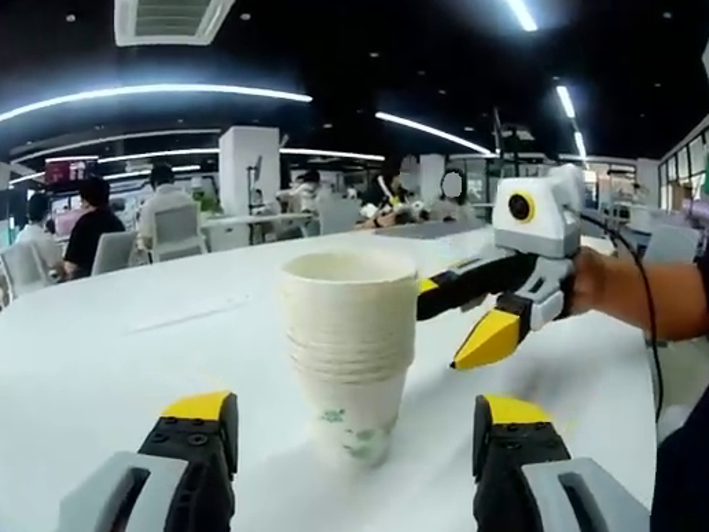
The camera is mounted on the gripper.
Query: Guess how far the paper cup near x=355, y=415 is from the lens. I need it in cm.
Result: 14.0 cm.
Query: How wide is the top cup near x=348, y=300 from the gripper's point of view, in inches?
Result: 2.3 in.
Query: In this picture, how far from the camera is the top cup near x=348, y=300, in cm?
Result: 11.3 cm.
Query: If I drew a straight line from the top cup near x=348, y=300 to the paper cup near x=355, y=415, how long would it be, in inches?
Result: 2.8 in.
